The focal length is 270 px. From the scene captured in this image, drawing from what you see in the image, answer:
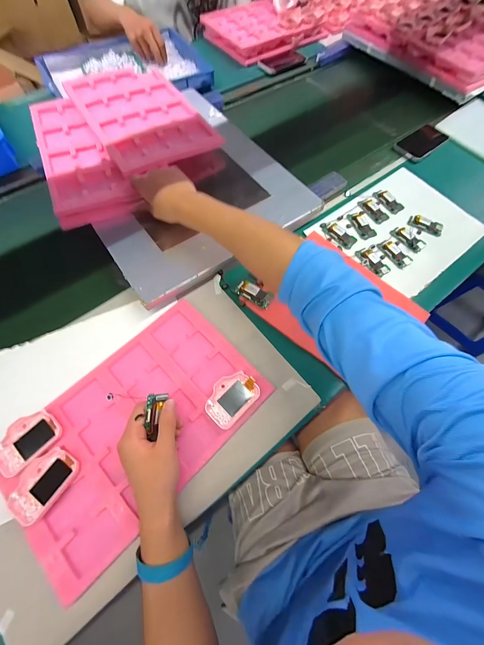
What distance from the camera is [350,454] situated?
0.542m

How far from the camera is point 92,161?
56.3 cm

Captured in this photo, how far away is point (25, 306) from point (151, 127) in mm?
450

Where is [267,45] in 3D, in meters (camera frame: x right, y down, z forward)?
(0.082, -0.881, 0.849)

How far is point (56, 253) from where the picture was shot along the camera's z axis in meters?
0.514

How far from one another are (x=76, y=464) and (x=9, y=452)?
94 millimetres

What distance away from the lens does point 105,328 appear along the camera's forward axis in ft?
1.523

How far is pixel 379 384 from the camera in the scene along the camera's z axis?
0.868 feet

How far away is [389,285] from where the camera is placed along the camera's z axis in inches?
20.69

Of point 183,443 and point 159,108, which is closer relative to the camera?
point 183,443

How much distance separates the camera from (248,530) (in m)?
0.497

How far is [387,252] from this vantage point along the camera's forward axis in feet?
1.833

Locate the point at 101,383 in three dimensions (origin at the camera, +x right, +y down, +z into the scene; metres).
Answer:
(-0.223, 0.097, 0.425)

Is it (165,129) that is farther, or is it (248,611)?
(165,129)

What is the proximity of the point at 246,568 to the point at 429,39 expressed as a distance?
1373 millimetres

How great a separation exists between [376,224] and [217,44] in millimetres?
785

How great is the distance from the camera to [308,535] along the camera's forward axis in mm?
459

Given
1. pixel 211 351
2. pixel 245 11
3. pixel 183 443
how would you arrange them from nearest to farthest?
pixel 183 443 < pixel 211 351 < pixel 245 11

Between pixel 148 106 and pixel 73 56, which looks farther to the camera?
pixel 73 56

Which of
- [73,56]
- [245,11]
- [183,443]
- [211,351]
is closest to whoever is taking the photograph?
[183,443]

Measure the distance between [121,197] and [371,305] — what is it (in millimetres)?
500

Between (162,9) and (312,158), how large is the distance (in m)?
0.844

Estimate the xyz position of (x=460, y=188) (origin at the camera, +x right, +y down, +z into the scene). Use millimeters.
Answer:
(561, -343, 686)
